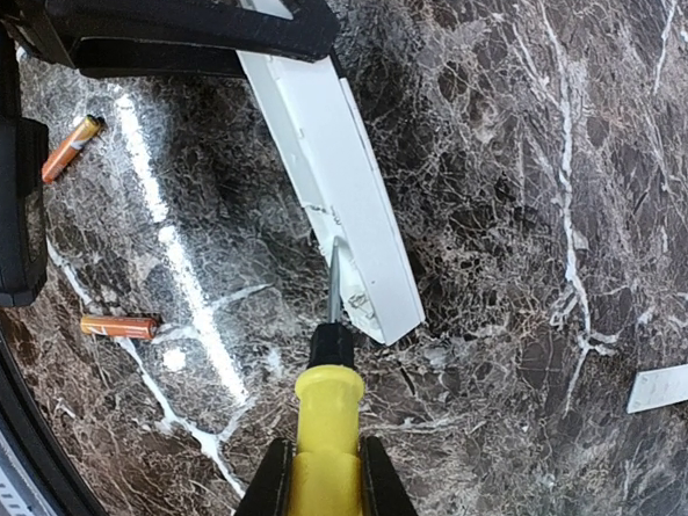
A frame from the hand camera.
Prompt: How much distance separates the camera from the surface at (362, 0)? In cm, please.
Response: 16.2 cm.

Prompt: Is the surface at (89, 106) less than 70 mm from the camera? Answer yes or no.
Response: No.

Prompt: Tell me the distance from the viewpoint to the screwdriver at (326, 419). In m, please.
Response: 0.090 m.

